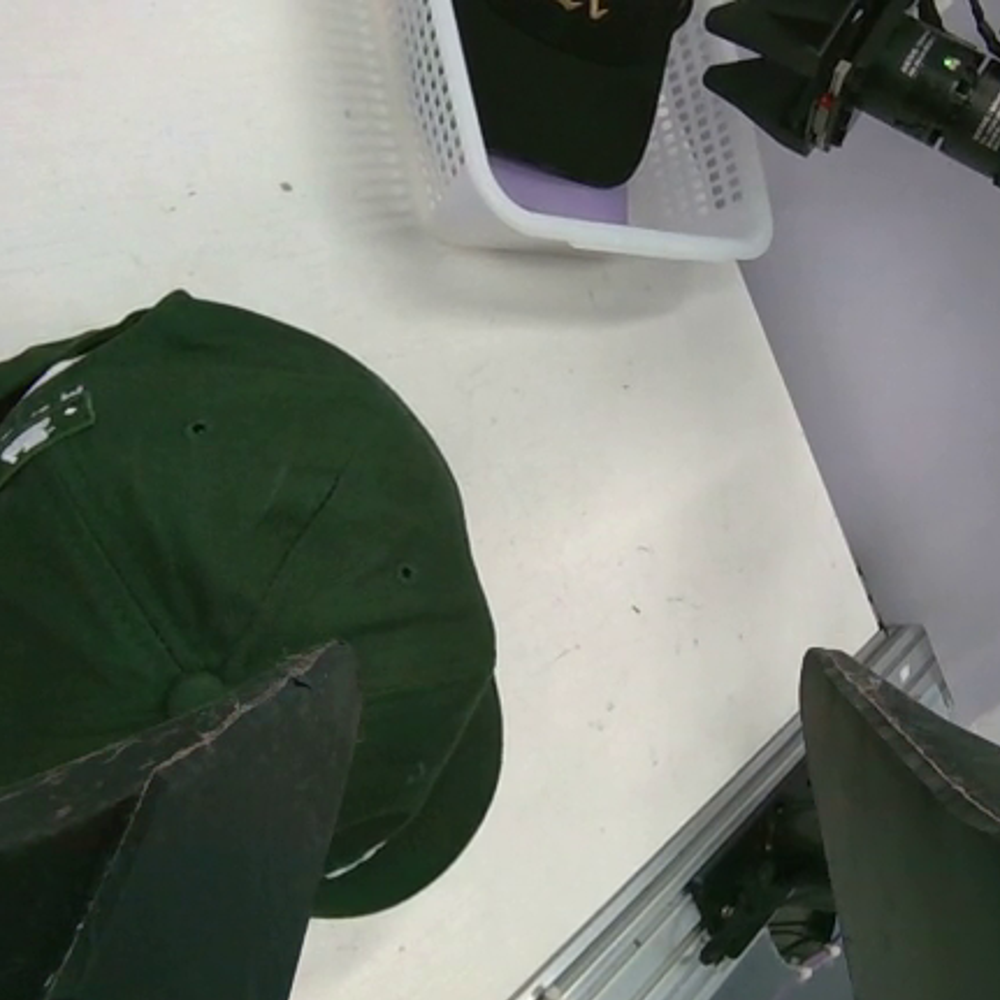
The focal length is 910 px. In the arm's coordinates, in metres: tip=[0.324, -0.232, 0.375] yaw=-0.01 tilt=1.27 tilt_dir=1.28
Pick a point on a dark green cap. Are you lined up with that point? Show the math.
Dark green cap: pixel (200, 504)
Spot straight below the gripper: (62, 763)
Error right in the image ≈ -0.027 m (measured parallel to the ground, though from here the point appears right of the landing spot)
Error up in the image ≈ 0.053 m
Image right, in the arm's axes = (cos(yaw), sin(yaw)) = (cos(-0.01), sin(-0.01)) = (1.000, -0.010)
Image up, in the arm's axes = (-sin(yaw), cos(yaw)) = (0.010, 1.000)
Move = error right * image right + error up * image up = -0.027 * (1.000, -0.010) + 0.053 * (0.010, 1.000) = (-0.026, 0.053) m
New position = tip + move = (0.324, -0.232) + (-0.026, 0.053) = (0.298, -0.179) m
Length of the move = sqrt((-0.026)^2 + 0.053^2) = 0.059 m
Lined up (within 0.02 m)? 0.059 >= 0.02, so no
